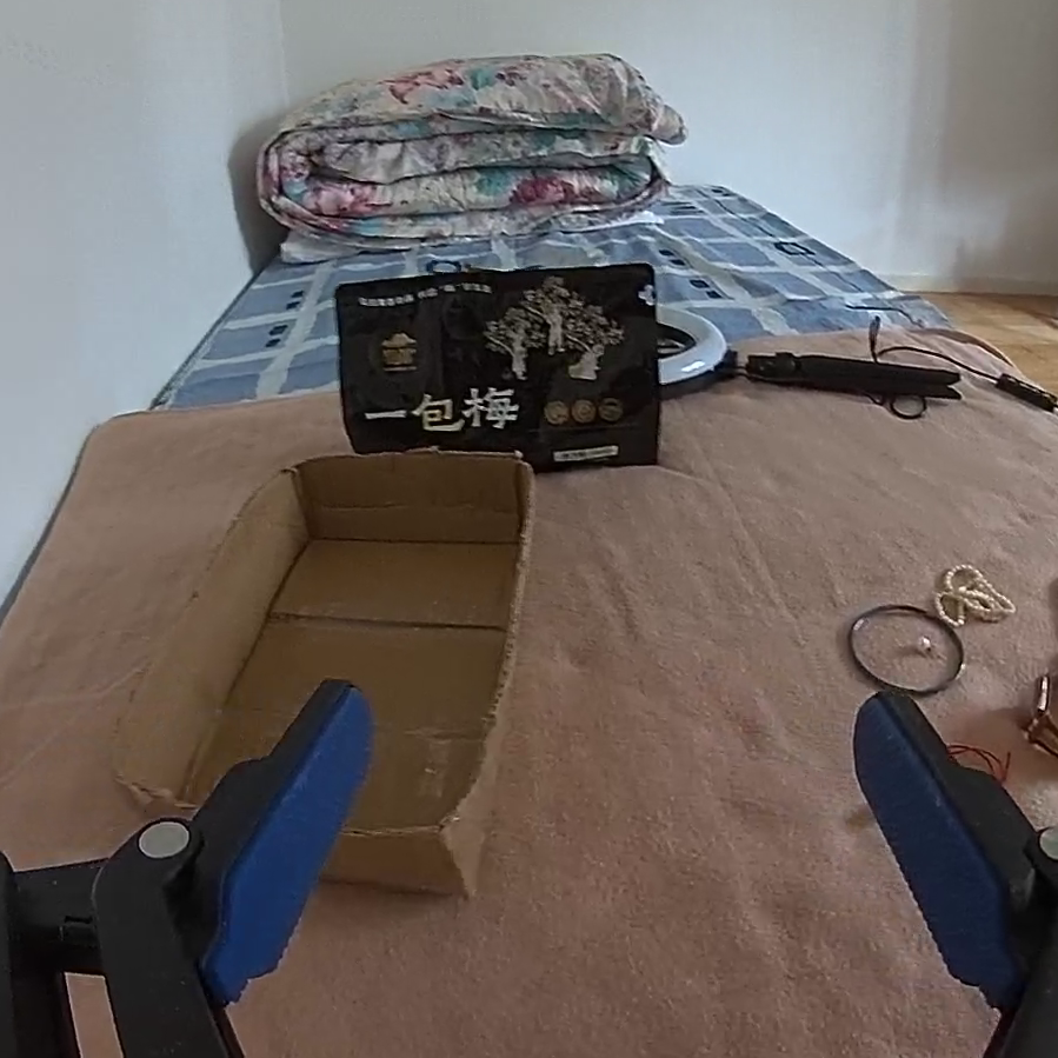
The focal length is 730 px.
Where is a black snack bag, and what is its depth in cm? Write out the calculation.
Position in the image: (527, 360)
Opposite edges: (340, 377), (656, 364)
Size in the image = √((656 − 340)² + (377 − 364)²) = 316 px
Real size ≈ 23.2 cm
Depth = focal length × real size / size in the image = 730 × 23.2 / 316 = 53.6 cm
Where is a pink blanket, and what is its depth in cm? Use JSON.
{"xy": [691, 1003], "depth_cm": 23.2}
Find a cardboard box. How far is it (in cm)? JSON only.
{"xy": [377, 572], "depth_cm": 44.0}
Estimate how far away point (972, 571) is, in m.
0.436
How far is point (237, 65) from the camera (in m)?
0.996
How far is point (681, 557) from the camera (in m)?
0.461
